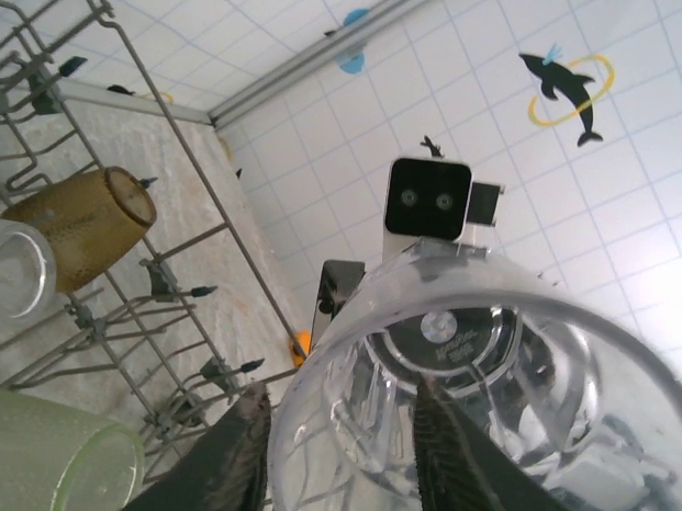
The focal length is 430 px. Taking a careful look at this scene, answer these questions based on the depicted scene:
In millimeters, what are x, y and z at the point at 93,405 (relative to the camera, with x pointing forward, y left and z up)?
(358, 208, -126)

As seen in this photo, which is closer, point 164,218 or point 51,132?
point 51,132

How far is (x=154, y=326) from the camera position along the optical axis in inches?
17.83

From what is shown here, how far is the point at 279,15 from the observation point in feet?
1.988

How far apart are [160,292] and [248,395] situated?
0.418m

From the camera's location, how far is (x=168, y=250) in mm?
525

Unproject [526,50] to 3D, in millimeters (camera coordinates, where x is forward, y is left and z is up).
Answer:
(694, -301, 332)

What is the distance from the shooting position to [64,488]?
0.179 meters

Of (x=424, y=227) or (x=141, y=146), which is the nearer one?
(x=424, y=227)

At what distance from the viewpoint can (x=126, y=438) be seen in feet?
0.742

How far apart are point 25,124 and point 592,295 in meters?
0.832

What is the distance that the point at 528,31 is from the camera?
687mm

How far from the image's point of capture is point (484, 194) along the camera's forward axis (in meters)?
0.224

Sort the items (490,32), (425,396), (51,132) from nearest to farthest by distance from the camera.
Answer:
(425,396)
(51,132)
(490,32)

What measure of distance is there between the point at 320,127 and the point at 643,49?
1.730 ft

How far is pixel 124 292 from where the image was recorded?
0.423 metres

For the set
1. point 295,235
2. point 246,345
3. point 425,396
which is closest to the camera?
point 425,396

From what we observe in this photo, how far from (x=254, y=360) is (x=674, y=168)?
2.329ft

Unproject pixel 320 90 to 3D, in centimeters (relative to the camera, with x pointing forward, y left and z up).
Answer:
(78.6, 3.8, 30.3)

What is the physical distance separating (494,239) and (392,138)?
0.838 ft

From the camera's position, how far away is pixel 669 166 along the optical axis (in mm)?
677

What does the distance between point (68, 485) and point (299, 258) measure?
682 mm

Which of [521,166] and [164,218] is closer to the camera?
[164,218]
